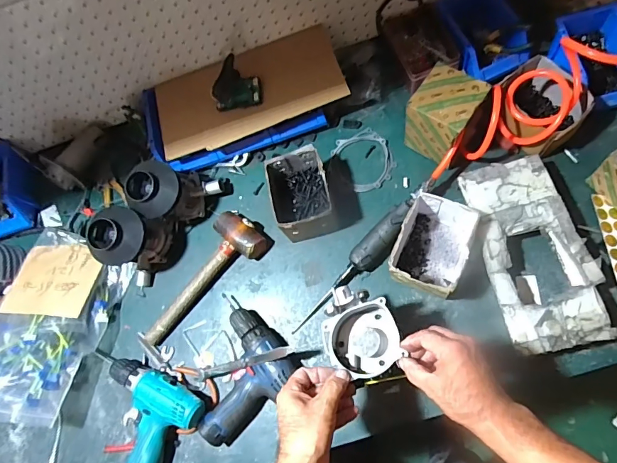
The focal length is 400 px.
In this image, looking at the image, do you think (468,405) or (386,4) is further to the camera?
(386,4)

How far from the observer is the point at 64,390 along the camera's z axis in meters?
0.74

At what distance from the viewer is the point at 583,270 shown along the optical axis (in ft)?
1.95

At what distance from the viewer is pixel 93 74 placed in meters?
0.81

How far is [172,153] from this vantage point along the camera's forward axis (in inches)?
31.87

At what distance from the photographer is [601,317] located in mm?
570

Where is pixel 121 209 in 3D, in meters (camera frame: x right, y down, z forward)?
(-0.324, -0.039, 0.737)

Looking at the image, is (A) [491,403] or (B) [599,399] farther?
(B) [599,399]

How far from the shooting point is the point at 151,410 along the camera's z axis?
69.0 centimetres

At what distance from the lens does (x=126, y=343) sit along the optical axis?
0.81 m

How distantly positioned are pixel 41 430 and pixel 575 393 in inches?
53.91

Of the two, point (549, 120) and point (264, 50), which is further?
point (264, 50)

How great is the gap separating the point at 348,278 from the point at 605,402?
3.433 feet

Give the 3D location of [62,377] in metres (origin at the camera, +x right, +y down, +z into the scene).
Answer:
(-0.427, 0.255, 0.747)

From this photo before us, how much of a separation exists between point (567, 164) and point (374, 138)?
367 millimetres

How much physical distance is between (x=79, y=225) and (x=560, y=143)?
3.103ft

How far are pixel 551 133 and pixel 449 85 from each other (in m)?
0.19

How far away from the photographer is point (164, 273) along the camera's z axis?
2.684 ft

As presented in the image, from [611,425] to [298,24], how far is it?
141.4 cm

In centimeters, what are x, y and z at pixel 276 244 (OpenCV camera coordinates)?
(-6.0, 2.6, 79.2)

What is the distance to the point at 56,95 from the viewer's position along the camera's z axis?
2.788 ft

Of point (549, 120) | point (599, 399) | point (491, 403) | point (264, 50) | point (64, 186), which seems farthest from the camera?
point (599, 399)

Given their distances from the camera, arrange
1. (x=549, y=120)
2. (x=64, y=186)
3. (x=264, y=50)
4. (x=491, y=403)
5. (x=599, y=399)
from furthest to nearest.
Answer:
(x=599, y=399) > (x=64, y=186) > (x=264, y=50) > (x=549, y=120) > (x=491, y=403)
